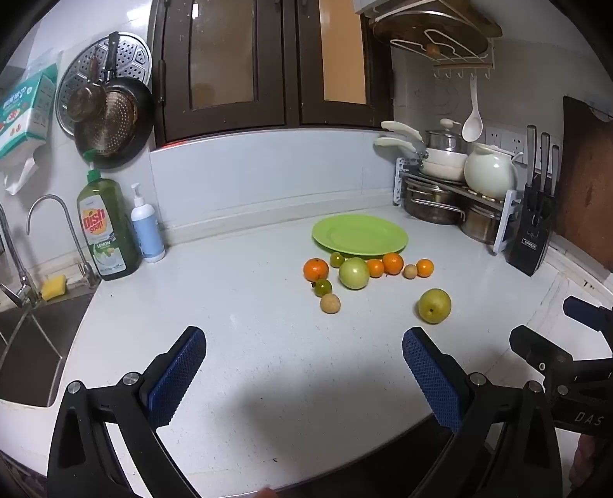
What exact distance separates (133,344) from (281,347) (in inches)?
8.81

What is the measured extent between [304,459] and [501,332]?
1.056 feet

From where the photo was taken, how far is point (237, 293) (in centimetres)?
37.3

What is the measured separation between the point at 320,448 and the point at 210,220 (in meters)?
0.544

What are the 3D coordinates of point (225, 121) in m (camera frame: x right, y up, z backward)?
(-0.212, 0.341, -0.543)

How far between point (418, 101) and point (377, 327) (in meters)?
0.741

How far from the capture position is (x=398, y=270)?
0.394m

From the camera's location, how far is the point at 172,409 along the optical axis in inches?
2.48

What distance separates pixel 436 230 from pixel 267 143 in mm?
505

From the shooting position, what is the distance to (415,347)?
90 millimetres

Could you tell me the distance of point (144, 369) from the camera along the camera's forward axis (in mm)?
224

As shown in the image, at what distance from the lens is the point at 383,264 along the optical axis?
401 mm

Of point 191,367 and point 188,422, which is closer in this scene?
point 191,367

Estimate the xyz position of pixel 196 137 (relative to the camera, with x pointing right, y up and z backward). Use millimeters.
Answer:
(-286, 295, -526)

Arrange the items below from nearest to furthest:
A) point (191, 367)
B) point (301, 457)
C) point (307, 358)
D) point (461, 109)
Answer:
point (191, 367) < point (301, 457) < point (307, 358) < point (461, 109)

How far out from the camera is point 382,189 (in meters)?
0.753

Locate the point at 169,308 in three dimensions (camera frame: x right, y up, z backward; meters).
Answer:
(-0.226, -0.095, -0.336)

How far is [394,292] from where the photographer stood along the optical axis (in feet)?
1.192

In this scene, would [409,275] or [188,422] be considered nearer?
[188,422]

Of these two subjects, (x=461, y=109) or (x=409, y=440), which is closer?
(x=409, y=440)

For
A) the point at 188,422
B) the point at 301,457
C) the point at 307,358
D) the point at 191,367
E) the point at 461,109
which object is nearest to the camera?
the point at 191,367

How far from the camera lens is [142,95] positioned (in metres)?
0.347

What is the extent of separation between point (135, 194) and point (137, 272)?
17.2cm
